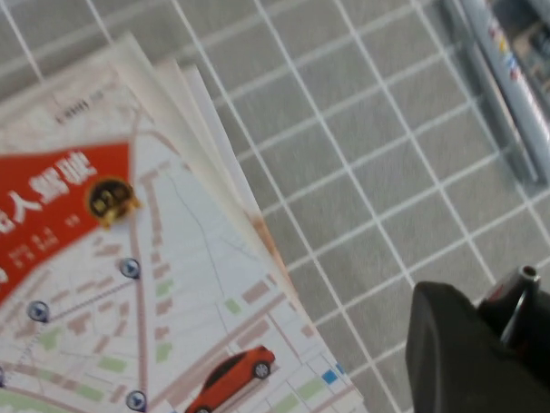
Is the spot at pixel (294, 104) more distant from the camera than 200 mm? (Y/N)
Y

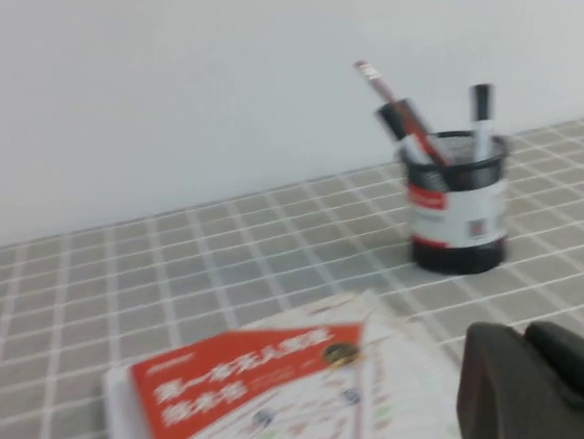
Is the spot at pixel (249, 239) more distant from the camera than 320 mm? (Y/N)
Y

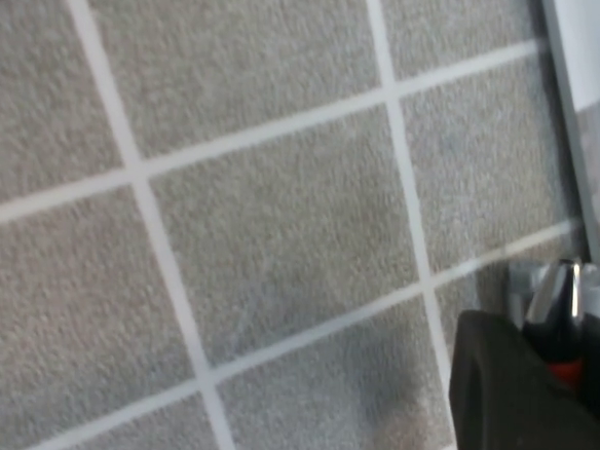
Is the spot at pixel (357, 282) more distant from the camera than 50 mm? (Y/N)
Y

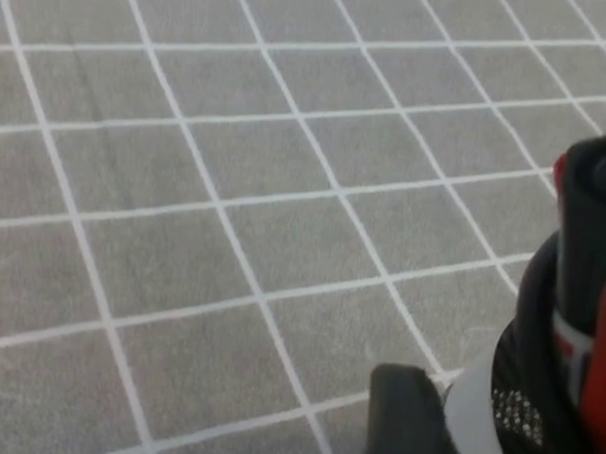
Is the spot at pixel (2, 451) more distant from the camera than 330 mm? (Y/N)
N

